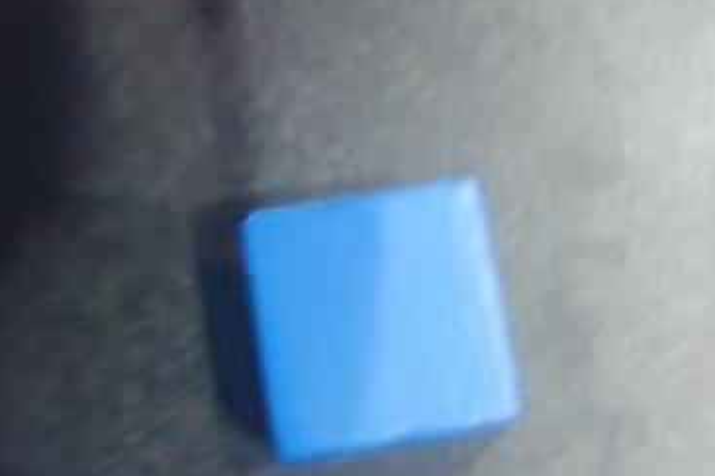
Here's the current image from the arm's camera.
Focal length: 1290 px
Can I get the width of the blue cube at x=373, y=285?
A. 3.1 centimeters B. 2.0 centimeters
A
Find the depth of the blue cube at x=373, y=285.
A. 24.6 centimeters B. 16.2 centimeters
B
